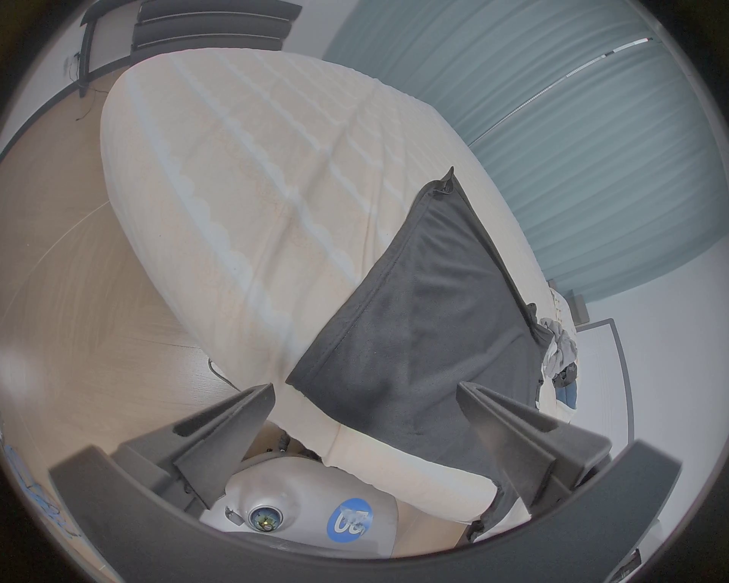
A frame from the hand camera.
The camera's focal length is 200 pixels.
<question>Camera-to-point at (409, 120) range, in m?</question>
<answer>0.44 metres.</answer>
<question>Camera-to-point at (310, 364) range, in m?</question>
<answer>0.13 metres.</answer>
<question>Camera-to-point at (471, 205) range, in m?</question>
<answer>0.45 metres.</answer>
<question>Camera-to-point at (237, 276) range, in m?</question>
<answer>0.12 metres.</answer>
<question>Camera-to-point at (284, 421) range, in m?</question>
<answer>0.13 metres.</answer>
<question>Camera-to-point at (434, 204) range, in m?</question>
<answer>0.30 metres.</answer>
<question>If you measured straight from the point at (520, 186) to the point at (237, 276) with a ruler, what would you get, in m?</question>
<answer>1.74 metres.</answer>
<question>Need depth of the point at (520, 186) from the camera. Use m.</question>
<answer>1.09 metres.</answer>
